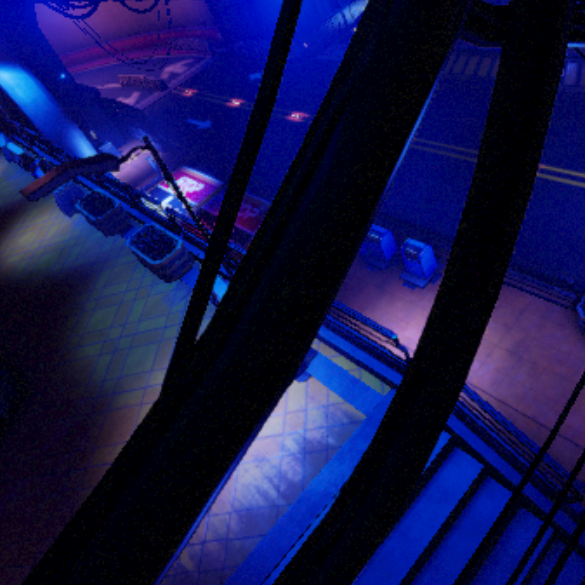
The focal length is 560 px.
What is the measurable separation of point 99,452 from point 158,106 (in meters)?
31.6

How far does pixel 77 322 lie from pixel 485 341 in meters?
11.5

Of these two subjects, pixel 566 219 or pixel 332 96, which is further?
pixel 566 219

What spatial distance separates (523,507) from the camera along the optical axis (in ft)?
32.8

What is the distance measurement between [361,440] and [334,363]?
1836mm

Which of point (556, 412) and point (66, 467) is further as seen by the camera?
point (556, 412)

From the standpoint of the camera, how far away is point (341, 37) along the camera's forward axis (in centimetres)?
3554

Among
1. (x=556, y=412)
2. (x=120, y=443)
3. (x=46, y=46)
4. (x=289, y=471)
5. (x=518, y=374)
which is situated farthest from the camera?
(x=46, y=46)

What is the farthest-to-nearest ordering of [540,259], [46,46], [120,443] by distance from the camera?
[46,46] → [540,259] → [120,443]

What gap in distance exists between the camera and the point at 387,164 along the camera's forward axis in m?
1.02

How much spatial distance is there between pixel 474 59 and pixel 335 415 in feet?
76.1

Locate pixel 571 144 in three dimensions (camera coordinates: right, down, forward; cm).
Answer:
(1063, -565, 1999)

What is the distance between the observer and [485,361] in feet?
50.3

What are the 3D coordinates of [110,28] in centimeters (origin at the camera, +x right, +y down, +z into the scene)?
(-1742, -2554, 5127)

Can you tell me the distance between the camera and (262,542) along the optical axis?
32.2 feet

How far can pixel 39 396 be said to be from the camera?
14.6 m

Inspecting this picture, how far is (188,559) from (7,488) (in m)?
5.14

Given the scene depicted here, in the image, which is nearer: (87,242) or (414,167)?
(87,242)

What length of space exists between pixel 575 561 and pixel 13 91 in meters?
28.5

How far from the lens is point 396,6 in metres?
0.96

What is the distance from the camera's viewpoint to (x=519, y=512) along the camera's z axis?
998 centimetres

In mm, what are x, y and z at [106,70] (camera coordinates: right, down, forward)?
(-17293, -21029, 50532)

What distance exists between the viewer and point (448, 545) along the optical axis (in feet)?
32.0
